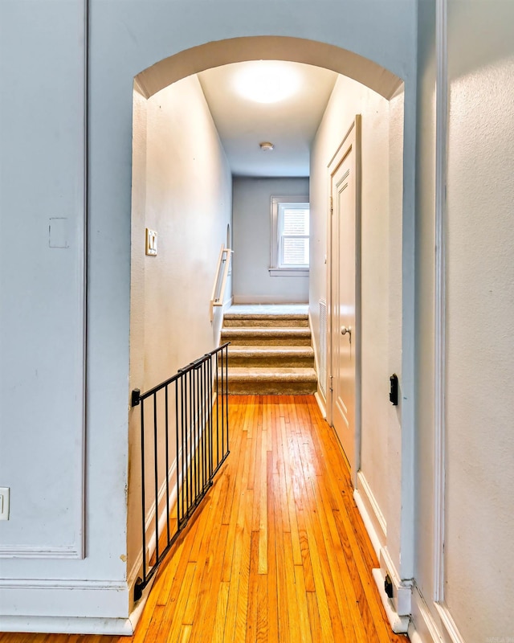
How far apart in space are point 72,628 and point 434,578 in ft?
3.98

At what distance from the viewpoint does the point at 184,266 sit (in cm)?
250

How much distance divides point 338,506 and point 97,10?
2424mm

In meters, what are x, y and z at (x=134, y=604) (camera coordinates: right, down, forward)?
(-0.44, 1.01, 1.35)

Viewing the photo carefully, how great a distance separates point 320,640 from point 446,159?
1575mm

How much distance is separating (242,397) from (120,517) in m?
2.76

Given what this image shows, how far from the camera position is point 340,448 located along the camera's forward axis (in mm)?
2758

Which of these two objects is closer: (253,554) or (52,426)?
(52,426)

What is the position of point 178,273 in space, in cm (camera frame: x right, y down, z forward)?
(-49, -30, 234)

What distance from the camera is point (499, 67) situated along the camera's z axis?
0.85 m

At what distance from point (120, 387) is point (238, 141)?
3.99 meters

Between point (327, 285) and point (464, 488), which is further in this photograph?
point (327, 285)

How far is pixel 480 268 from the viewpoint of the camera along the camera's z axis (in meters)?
0.93

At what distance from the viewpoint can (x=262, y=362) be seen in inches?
176

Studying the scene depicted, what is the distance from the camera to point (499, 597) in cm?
84

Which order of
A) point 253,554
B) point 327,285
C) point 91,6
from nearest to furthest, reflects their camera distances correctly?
point 91,6 → point 253,554 → point 327,285

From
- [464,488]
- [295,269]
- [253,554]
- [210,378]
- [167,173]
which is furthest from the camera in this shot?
[295,269]

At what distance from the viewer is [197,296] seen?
10.1 feet

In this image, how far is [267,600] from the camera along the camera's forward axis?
1419 mm

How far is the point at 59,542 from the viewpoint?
1.32 m

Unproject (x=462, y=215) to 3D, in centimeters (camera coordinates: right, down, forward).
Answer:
(55, -29, 102)

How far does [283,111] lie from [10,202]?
2.97 m

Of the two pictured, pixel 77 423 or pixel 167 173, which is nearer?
pixel 77 423
